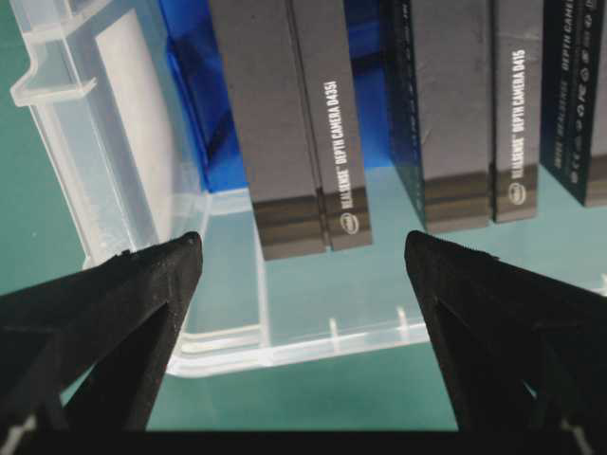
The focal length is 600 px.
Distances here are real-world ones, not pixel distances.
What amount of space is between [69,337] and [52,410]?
0.038ft

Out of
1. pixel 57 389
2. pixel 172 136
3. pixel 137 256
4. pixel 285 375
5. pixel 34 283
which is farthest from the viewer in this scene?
pixel 285 375

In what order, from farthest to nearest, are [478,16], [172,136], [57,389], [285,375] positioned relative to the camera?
[285,375] > [172,136] > [478,16] > [57,389]

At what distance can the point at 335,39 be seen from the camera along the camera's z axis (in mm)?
249

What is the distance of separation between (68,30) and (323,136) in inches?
4.49

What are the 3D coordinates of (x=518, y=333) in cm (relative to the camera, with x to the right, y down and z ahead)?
(3.4, 1.7, 9.3)

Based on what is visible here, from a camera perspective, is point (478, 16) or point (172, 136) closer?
point (478, 16)

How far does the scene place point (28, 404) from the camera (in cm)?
9.0

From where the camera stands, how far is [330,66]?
0.834 feet

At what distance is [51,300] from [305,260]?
20.7 cm

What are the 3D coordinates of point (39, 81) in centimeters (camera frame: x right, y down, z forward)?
(-8.6, -4.8, 20.5)

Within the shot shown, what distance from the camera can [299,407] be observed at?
496mm

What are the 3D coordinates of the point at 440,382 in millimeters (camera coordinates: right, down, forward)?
(119, 129, 487)

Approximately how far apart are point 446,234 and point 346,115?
83mm

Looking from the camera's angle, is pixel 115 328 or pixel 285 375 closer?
pixel 115 328

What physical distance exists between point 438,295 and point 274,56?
0.490 feet

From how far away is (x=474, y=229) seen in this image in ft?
0.988

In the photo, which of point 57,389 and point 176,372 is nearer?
point 57,389

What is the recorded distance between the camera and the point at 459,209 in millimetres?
290

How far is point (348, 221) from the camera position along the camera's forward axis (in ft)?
0.948

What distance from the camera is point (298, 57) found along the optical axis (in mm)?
252

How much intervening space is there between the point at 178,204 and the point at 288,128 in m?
0.074

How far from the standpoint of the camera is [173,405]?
0.491 meters
